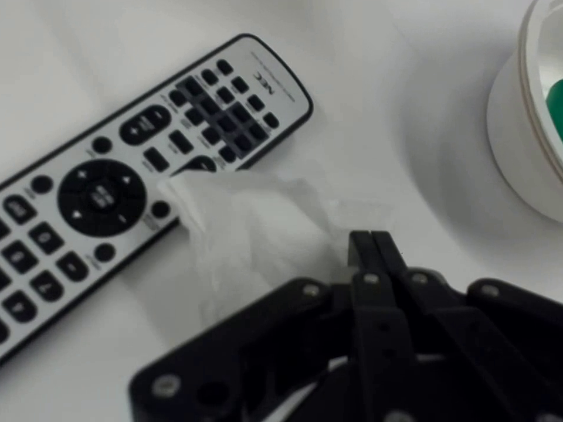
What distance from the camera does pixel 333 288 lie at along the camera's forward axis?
0.131 metres

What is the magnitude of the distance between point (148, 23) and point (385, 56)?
0.130 m

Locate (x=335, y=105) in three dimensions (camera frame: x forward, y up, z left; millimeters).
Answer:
(229, 56, -29)

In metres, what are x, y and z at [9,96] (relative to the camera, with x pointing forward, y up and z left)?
(0.179, 0.047, 0.111)

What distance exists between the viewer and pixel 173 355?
94 mm

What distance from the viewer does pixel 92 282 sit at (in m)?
0.153

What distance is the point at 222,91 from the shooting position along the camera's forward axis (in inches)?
7.33

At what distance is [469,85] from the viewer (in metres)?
0.264

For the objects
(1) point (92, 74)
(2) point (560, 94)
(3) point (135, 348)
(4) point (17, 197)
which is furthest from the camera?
(2) point (560, 94)

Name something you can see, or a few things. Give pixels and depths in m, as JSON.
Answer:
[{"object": "NEC remote control", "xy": [105, 199], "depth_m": 0.159}, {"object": "crumpled napkin", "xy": [264, 235], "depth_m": 0.173}]

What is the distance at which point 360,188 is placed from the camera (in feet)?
0.728

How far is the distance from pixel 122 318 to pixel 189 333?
27 millimetres

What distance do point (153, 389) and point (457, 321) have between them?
0.068 meters

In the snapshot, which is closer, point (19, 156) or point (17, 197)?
point (17, 197)

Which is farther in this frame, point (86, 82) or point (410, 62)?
point (410, 62)

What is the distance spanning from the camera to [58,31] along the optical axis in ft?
0.628

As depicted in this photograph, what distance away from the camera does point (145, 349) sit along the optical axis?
0.172m
